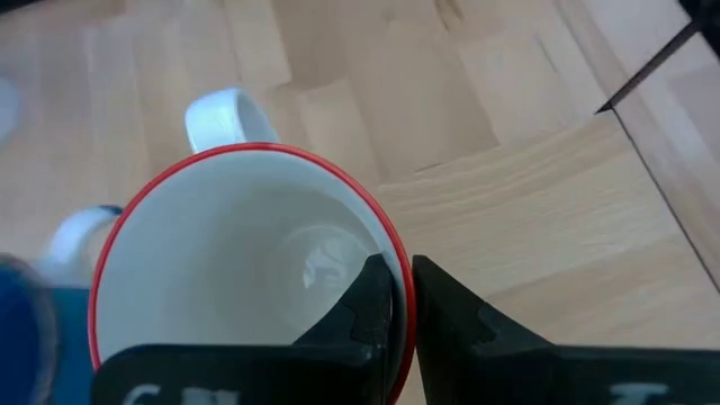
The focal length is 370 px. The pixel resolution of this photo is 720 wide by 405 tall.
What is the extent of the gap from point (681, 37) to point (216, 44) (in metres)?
0.403

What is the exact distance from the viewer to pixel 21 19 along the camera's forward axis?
376mm

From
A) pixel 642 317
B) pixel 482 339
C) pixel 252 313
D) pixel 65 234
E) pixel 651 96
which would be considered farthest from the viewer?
pixel 651 96

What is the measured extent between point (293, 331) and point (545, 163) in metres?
0.180

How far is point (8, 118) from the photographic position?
336 millimetres

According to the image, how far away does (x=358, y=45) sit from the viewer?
0.324m

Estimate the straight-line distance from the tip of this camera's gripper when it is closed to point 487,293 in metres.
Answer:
0.120

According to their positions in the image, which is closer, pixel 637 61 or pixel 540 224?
pixel 540 224

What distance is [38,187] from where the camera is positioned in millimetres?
319

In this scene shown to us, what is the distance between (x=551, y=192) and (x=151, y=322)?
0.214 m

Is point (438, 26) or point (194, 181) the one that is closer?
point (194, 181)

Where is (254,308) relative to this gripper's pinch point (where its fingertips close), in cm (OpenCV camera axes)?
(-5.0, 1.9, 2.6)

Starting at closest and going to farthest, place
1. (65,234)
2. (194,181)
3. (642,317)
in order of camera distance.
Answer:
(194,181) < (65,234) < (642,317)

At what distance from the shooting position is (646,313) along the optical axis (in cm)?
19.5

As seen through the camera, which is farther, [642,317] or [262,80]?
[262,80]

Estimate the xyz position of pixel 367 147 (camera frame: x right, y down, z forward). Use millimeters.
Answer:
(3, -47, 294)

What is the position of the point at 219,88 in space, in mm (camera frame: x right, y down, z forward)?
(-129, -107, 328)

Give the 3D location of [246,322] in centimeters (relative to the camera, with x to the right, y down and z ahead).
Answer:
(-4.2, 4.2, 13.1)

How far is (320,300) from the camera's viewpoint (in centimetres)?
14.3

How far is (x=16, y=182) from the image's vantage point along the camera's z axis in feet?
1.058

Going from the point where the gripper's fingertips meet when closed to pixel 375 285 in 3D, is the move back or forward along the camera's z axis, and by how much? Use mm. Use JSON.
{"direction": "back", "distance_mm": 26}

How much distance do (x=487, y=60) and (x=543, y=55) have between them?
4.7 cm

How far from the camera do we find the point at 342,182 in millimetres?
90

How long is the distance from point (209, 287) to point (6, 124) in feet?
1.193

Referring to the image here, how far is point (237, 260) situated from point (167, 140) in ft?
0.785

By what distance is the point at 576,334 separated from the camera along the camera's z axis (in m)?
0.196

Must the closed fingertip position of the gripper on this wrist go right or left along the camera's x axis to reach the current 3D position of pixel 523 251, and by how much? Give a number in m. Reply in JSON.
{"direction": "right", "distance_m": 0.083}
